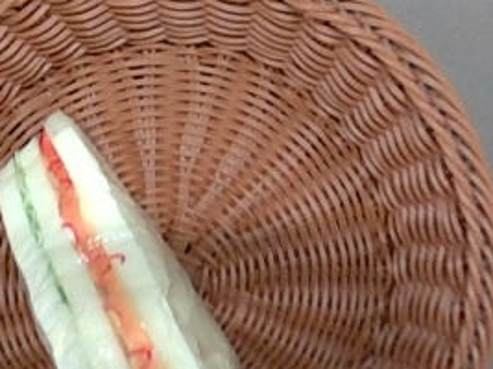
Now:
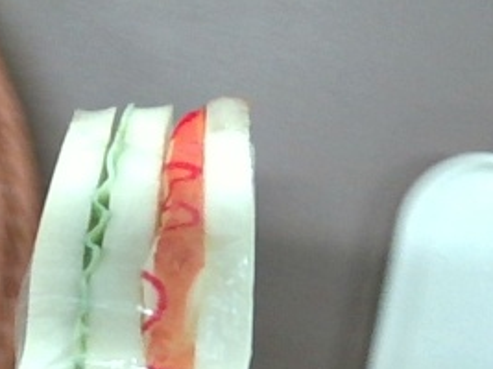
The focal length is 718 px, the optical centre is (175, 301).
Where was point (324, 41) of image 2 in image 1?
out of view
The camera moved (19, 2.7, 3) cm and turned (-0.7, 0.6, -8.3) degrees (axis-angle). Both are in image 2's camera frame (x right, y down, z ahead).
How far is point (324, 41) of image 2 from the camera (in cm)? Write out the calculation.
In image 1: out of view, so can't triangulate
Depth ~ 30.8 cm
